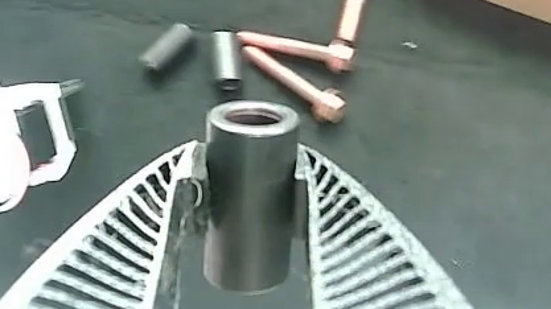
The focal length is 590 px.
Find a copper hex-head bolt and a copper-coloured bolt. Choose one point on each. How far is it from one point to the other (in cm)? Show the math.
Copper hex-head bolt: at (329, 106), depth ≈ 34.5 cm
Copper-coloured bolt: at (337, 58), depth ≈ 36.1 cm
Difference in the image plane ≈ 2.9 cm
Depth difference = 36.1 - 34.5 = 1.6 cm
Distance = √(difference in the image plane² + depth difference²) = √(2.9² + 1.6²) = 3.3 cm
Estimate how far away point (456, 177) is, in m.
0.33
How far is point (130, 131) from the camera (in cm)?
38.3
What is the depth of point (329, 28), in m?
0.38
